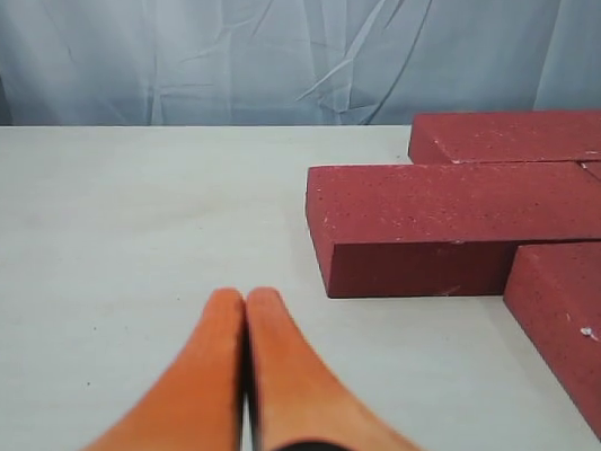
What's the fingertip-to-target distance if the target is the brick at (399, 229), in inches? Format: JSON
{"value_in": 12.0}
